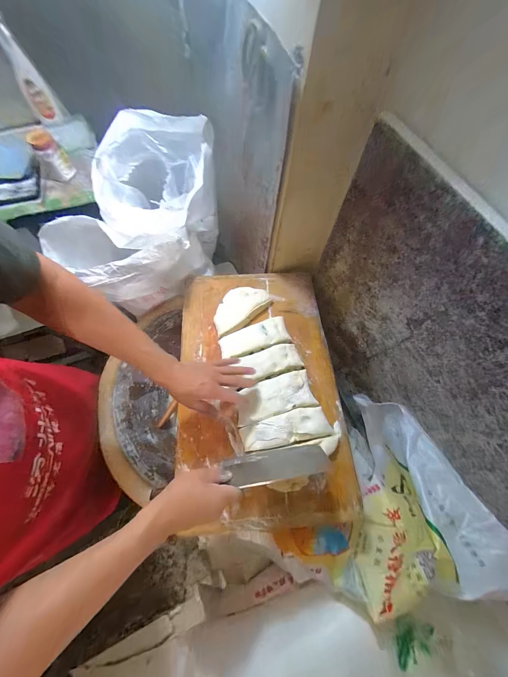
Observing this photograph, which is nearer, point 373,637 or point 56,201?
point 373,637

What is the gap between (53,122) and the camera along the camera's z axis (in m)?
0.79

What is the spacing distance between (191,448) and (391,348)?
1.679 ft

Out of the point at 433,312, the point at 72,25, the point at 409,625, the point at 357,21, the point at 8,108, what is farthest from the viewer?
the point at 8,108

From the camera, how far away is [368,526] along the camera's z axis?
0.64 m

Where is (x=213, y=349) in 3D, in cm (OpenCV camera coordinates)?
(-10.8, 3.1, 66.6)

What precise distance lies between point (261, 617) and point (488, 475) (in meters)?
0.59

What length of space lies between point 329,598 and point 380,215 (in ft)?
2.70

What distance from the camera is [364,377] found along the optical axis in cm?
71.8

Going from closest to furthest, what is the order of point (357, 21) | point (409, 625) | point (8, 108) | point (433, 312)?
point (357, 21) < point (433, 312) < point (409, 625) < point (8, 108)

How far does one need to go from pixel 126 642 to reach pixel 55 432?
1337 mm

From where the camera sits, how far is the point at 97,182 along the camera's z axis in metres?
0.60

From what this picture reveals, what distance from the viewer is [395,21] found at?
319 mm

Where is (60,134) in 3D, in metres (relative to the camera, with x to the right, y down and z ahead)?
(-0.617, -0.650, 0.787)

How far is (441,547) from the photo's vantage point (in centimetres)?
42.4

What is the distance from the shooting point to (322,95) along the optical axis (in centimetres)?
41.3

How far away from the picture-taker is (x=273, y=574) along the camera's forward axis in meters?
0.67

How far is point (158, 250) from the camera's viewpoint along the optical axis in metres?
0.57

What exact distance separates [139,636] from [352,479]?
4.165 feet

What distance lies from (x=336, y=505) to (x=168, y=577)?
3.490ft

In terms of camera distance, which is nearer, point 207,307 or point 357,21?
point 357,21

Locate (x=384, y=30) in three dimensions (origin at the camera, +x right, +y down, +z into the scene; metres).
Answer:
(0.175, -0.412, 0.330)

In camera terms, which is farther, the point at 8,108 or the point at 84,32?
the point at 8,108
